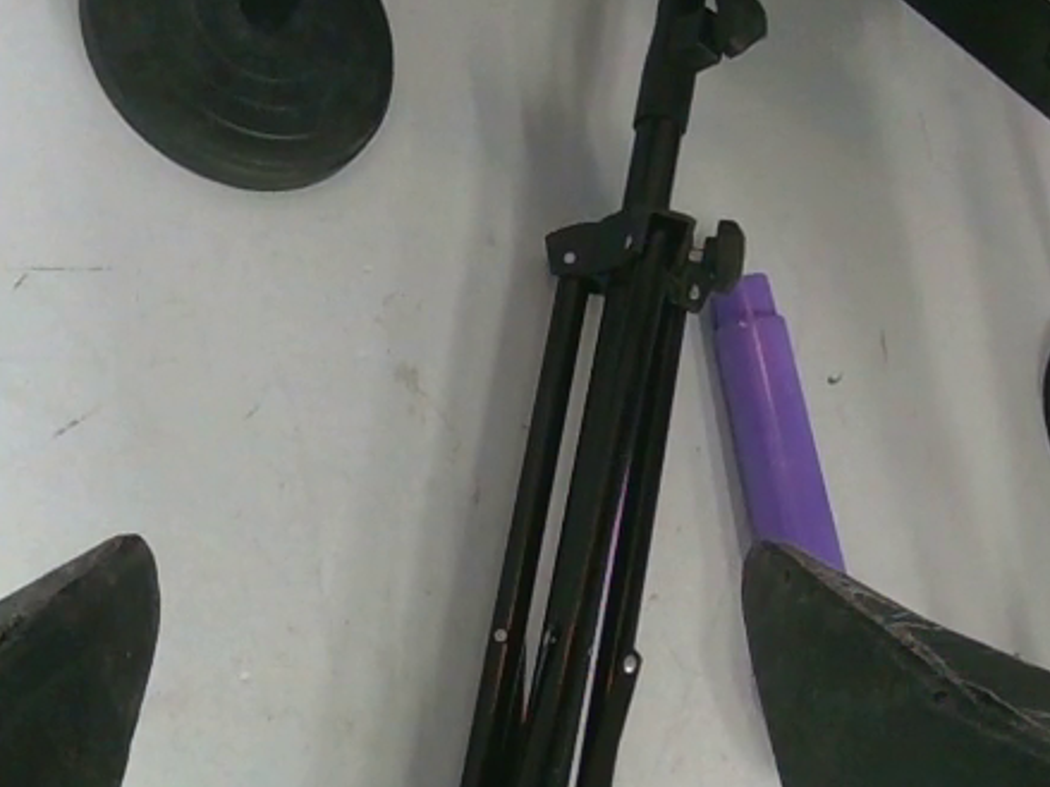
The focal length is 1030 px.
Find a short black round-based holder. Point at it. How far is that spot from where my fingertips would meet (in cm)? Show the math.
Where the fingertips would meet: at (442, 561), depth ≈ 14.9 cm
Short black round-based holder: at (233, 10), depth ≈ 34.3 cm
Ahead = object depth − fingertip depth = 34.3 − 14.9 = 19.4 cm
Right of the fingertips ≈ -7.2 cm
Down from the fingertips ≈ -16.1 cm
Straight-line distance = √(ahead² + right² + down²) = √(19.4² + (-7.2)² + (-16.1)²) = 26.2 cm
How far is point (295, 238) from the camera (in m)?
0.366
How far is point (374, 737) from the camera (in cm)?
35.4
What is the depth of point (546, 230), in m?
0.426
